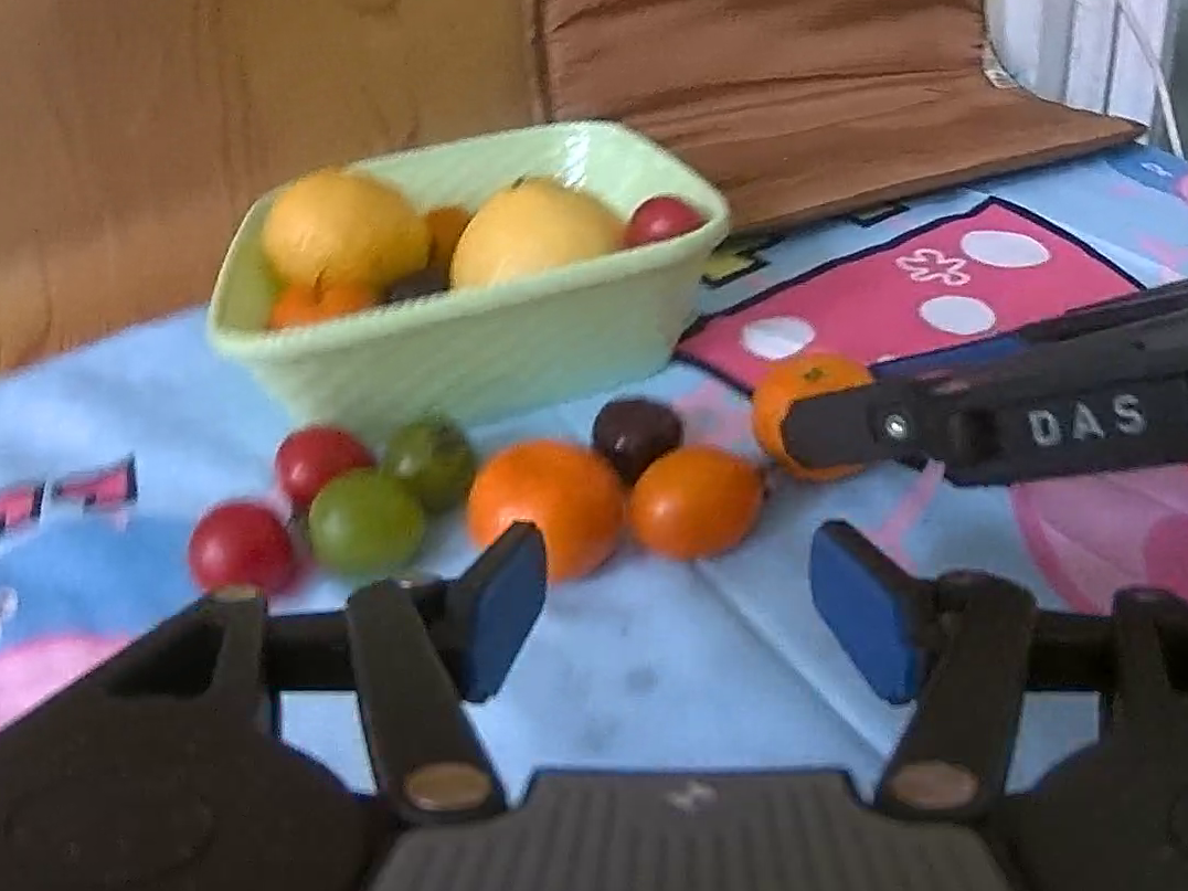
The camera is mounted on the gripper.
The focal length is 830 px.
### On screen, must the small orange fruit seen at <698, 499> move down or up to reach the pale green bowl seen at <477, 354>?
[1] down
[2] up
2

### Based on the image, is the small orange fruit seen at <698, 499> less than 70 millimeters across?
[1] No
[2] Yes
2

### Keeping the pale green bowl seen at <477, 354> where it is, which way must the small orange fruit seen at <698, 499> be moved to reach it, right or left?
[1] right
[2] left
2

